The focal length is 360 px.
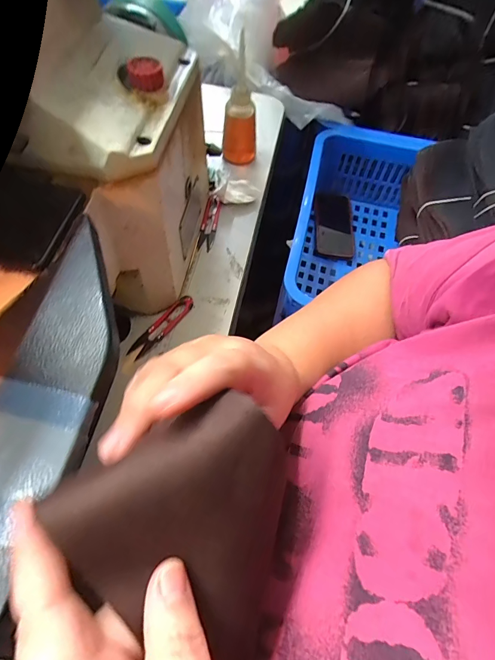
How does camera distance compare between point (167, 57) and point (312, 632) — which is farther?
point (167, 57)

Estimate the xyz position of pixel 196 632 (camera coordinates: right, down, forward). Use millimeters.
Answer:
(-19, 114, 135)

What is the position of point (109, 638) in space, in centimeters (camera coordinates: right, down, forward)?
(-5.2, 11.7, 13.6)

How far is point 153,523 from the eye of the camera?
14.7cm

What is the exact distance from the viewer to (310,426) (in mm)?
243

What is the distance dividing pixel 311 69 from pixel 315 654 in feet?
2.915

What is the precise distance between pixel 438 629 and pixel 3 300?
11.59 inches

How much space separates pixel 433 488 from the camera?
0.608 ft

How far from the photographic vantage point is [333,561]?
0.195 metres

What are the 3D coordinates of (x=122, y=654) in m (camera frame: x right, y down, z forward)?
(-0.047, 0.121, 0.134)

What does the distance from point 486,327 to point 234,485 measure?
167 millimetres

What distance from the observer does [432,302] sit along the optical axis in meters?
0.257

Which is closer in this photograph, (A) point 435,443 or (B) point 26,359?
(A) point 435,443

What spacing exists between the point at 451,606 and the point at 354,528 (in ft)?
0.178

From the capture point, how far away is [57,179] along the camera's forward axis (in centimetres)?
29.1

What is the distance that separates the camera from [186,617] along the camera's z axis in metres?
0.136

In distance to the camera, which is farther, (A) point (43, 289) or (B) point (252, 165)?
(B) point (252, 165)

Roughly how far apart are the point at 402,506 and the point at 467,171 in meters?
0.709

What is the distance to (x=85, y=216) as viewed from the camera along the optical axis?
27.4cm

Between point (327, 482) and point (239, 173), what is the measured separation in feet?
1.634

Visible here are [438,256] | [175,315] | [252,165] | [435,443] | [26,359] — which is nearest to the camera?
[435,443]

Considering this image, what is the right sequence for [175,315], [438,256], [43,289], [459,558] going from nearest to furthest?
[459,558]
[43,289]
[438,256]
[175,315]

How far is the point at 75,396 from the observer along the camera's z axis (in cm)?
20.7
